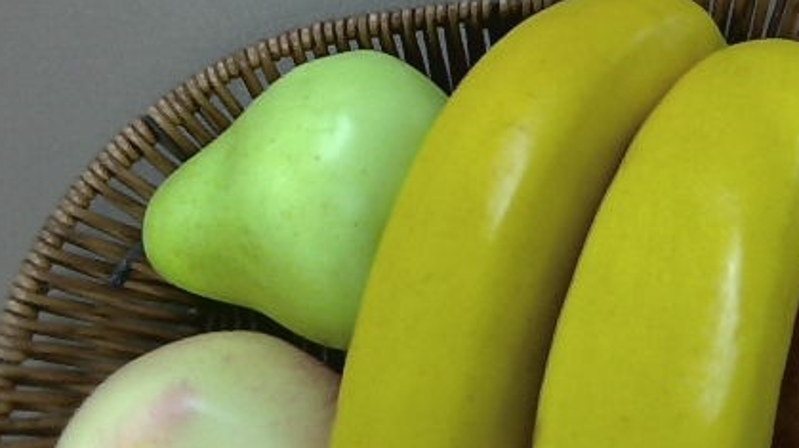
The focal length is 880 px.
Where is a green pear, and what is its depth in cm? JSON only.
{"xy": [266, 224], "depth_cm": 20.1}
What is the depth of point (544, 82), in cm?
18.0
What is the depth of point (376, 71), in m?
0.22
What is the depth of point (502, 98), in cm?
18.0
